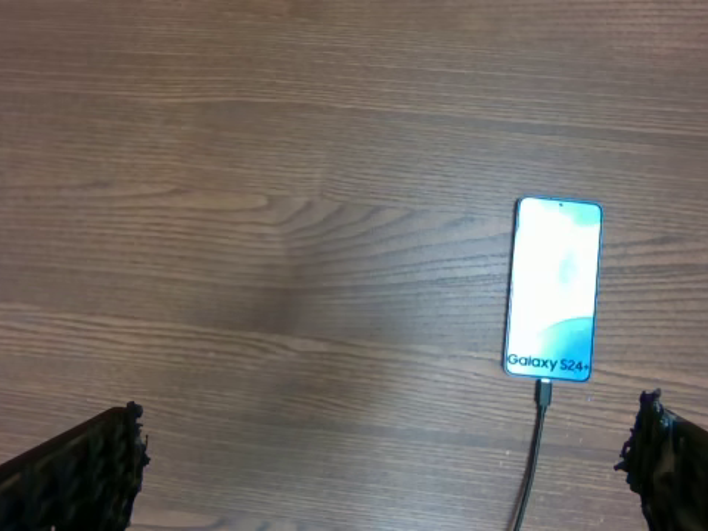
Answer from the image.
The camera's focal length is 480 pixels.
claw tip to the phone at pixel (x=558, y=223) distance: 372 mm.
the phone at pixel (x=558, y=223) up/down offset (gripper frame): Down by 79 mm.
